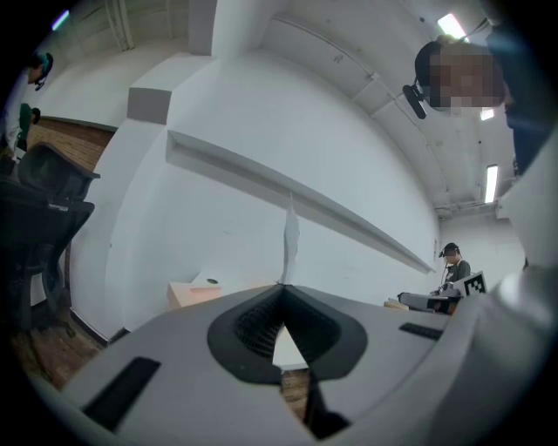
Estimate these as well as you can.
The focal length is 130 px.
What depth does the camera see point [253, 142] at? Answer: It's roughly 72.2cm from the lens.
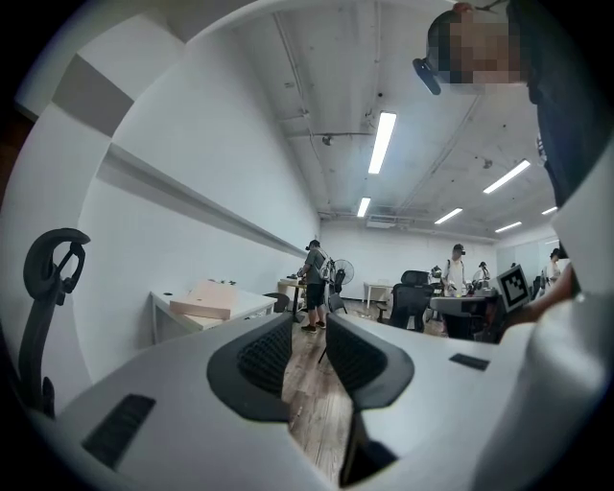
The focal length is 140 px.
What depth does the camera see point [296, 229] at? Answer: It's roughly 303.0cm from the lens.
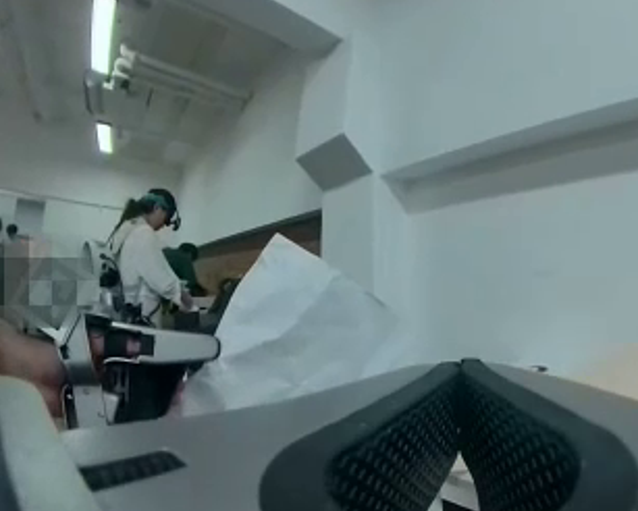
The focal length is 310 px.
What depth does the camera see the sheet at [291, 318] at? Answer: It's roughly 34.6cm from the lens.
